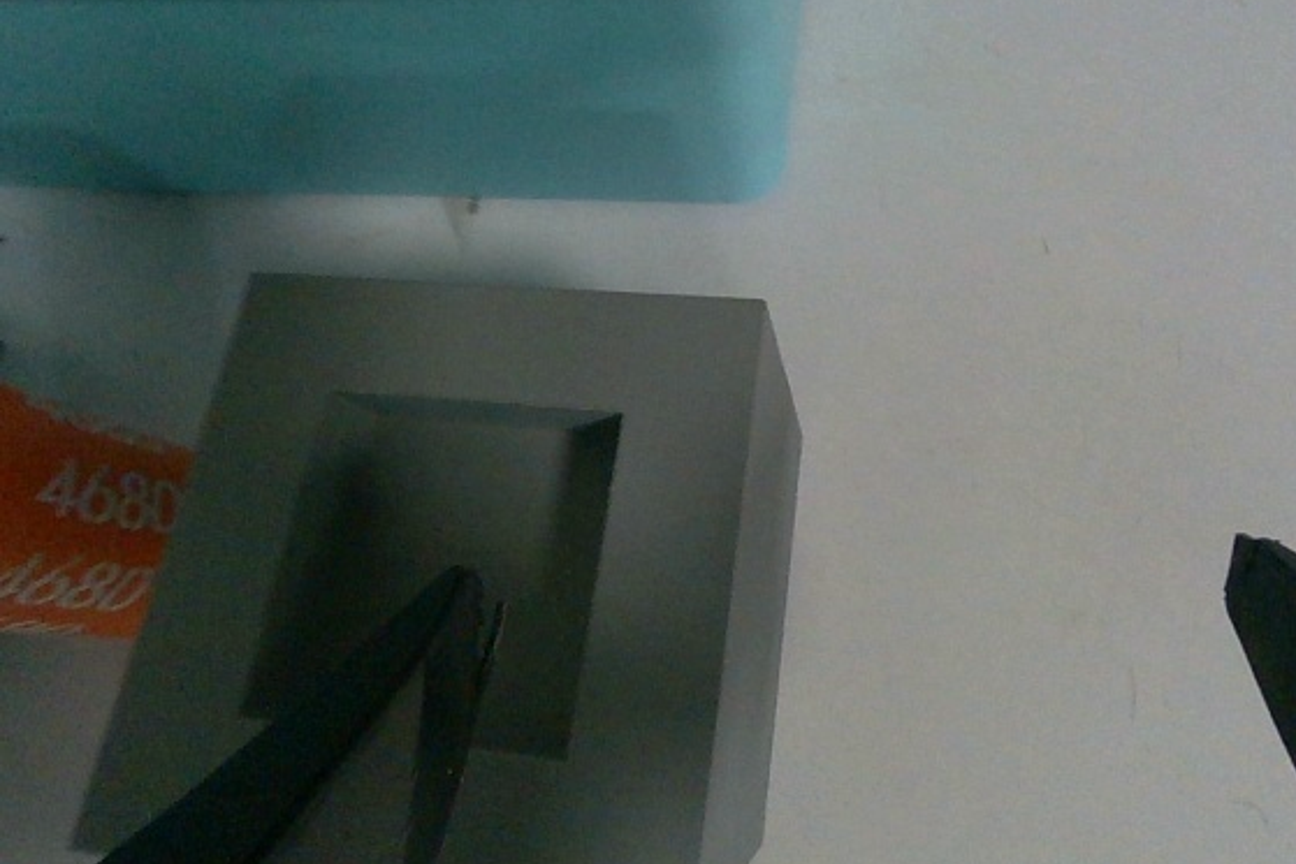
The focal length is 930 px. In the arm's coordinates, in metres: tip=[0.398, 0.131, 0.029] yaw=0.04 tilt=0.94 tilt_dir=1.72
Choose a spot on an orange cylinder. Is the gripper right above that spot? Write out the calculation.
Orange cylinder: at (82, 531)
Where the gripper would land: (847, 673)
Gap right in the picture ≈ -0.148 m
Gap up in the picture ≈ 0.021 m
Picture right, in the arm's axes = (cos(yaw), sin(yaw)) = (cos(0.04), sin(0.04)) = (0.999, 0.040)
Picture up, in the arm's axes = (-sin(yaw), cos(yaw)) = (-0.040, 0.999)
Move = gap right × picture right + gap up × picture up = -0.148 × (0.999, 0.040) + 0.021 × (-0.040, 0.999) = (-0.149, 0.015) m
Target = tip + move = (0.398, 0.131) + (-0.149, 0.015) = (0.249, 0.146) m
Distance to move = √((-0.149)² + 0.015²) = 0.150 m
Lined up (within 0.02 m)? 0.150 ≥ 0.02, so no
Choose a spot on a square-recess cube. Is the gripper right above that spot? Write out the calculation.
Square-recess cube: at (696, 473)
Where the gripper would land: (847, 673)
Gap right in the picture ≈ -0.020 m
Gap up in the picture ≈ 0.022 m
Picture right, in the arm's axes = (cos(yaw), sin(yaw)) = (cos(0.04), sin(0.04)) = (0.999, 0.040)
Picture up, in the arm's axes = (-sin(yaw), cos(yaw)) = (-0.040, 0.999)
Move = gap right × picture right + gap up × picture up = -0.020 × (0.999, 0.040) + 0.022 × (-0.040, 0.999) = (-0.021, 0.021) m
Target = tip + move = (0.398, 0.131) + (-0.021, 0.021) = (0.377, 0.152) m
Distance to move = √((-0.021)² + 0.021²) = 0.030 m
Lined up (within 0.02 m)? 0.030 ≥ 0.02, so no
